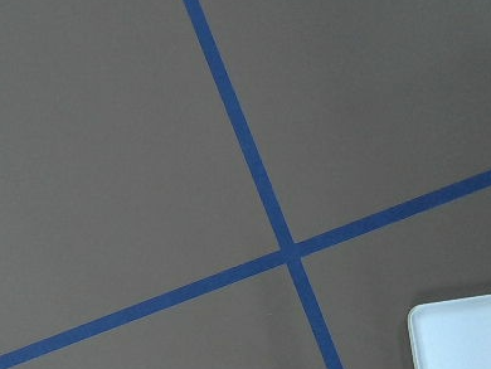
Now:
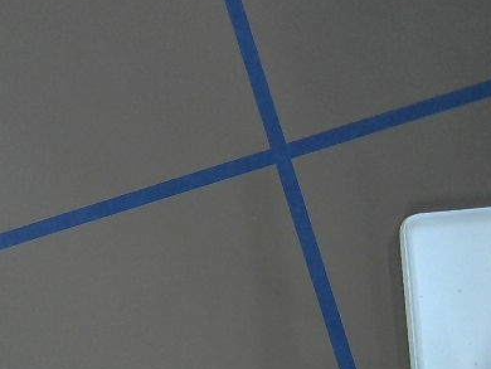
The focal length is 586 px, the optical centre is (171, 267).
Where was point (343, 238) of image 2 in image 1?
[354, 329]
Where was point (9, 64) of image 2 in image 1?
[40, 189]
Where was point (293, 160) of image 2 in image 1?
[303, 259]
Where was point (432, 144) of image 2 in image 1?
[432, 236]
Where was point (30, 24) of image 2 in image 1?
[57, 151]
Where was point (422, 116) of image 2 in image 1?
[421, 211]
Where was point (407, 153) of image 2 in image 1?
[409, 246]
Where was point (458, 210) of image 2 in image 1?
[462, 298]
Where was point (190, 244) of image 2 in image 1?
[212, 342]
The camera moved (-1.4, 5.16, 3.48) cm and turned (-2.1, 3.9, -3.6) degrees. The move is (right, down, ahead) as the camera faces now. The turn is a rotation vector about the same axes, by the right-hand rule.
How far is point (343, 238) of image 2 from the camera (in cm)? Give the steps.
Match in image 1: (354, 329)
Lens distortion: small
Corrected for the turn = (354, 329) rotated by (2.1, -3.9, 3.6) degrees = (307, 316)
Disparity in y = 316 − 238 = 78 px
Pixels from centre = 316 − 267 = 49 px
Depth = (focal length × move down − pixels from centre × move ahead) / disparity = (586 × 5.16 − 49 × 3.48) / 78 = (3023.76 − 170.52) / 78 = 2853.24 / 78 = 36.6 cm
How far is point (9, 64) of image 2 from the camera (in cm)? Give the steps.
Match in image 1: (40, 189)
Lens distortion: small
Corrected for the turn = (40, 189) rotated by (2.1, -3.9, 3.6) degrees = (3, 156)
Disparity in y = 156 − 64 = 92 px
Pixels from centre = 156 − 267 = -111 px
Depth = (focal length × move down − pixels from centre × move ahead) / disparity = (586 × 5.16 − (-111) × 3.48) / 92 = (3023.76 − (-386.28)) / 92 = 3410.04 / 92 = 37.1 cm
